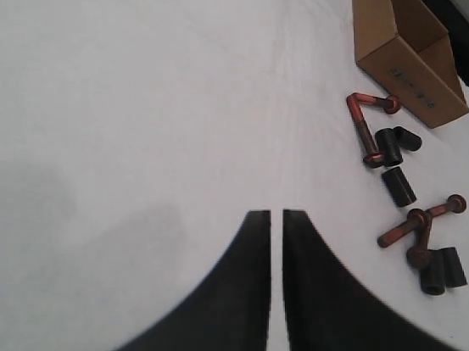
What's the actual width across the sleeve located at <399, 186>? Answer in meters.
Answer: 0.019 m
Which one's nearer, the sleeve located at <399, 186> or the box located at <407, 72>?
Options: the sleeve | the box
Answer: the sleeve
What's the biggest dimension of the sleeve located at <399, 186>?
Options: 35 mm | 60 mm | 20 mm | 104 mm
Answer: 35 mm
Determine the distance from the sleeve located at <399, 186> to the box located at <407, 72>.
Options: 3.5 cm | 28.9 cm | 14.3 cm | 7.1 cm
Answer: 14.3 cm
